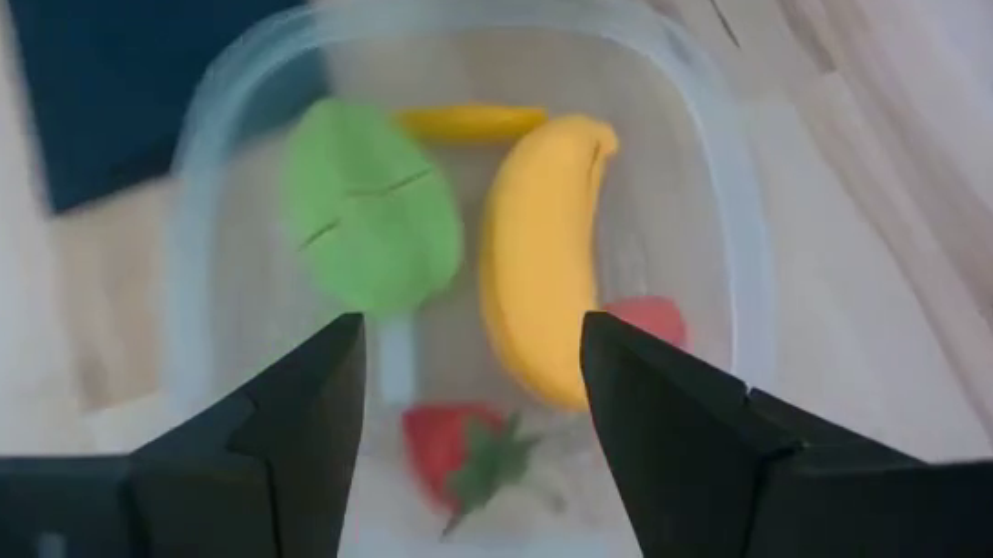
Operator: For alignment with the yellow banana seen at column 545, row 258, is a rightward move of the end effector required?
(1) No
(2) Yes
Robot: 2
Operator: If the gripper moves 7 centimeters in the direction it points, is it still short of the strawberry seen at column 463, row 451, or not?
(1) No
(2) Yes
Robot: 1
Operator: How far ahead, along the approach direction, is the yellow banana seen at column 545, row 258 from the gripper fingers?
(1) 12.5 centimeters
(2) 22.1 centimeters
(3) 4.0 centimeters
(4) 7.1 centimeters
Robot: 4
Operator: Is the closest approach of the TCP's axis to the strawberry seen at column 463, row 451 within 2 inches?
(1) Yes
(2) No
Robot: 2
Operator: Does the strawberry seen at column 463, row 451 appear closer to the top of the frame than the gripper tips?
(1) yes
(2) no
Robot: 2
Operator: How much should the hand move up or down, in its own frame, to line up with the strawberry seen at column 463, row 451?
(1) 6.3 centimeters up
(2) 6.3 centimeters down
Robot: 2
